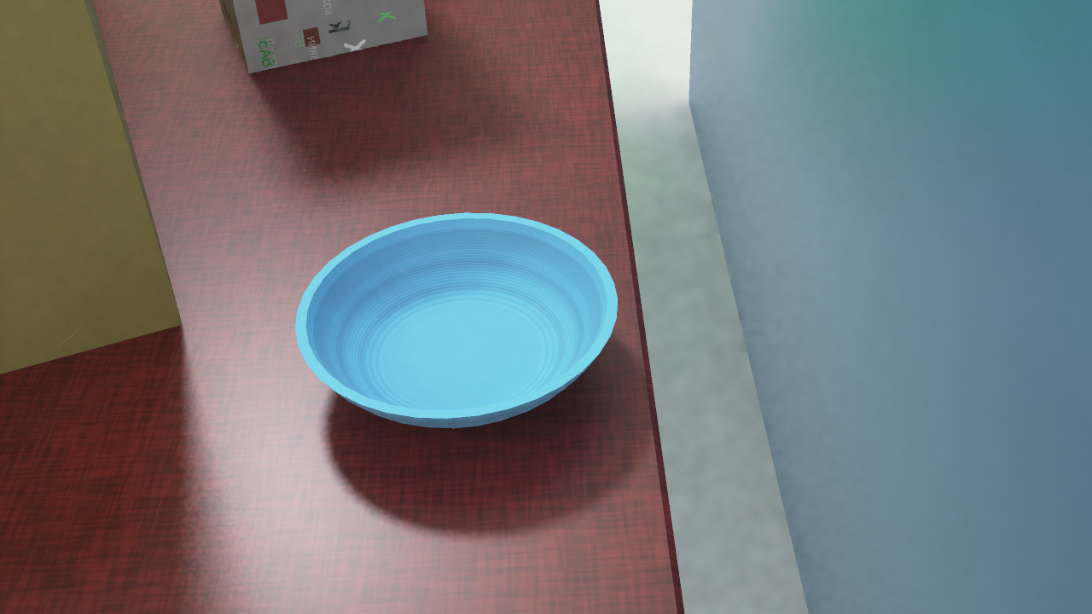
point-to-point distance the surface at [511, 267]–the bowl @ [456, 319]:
2.4 cm
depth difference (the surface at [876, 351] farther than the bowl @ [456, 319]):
46.4 cm
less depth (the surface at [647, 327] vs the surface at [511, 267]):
the surface at [511, 267]
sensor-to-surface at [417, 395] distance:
35.1 cm
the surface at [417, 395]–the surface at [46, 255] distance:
11.5 cm
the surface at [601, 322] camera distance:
34.6 cm
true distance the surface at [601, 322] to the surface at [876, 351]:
53.8 cm
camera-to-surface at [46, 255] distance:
35.4 cm
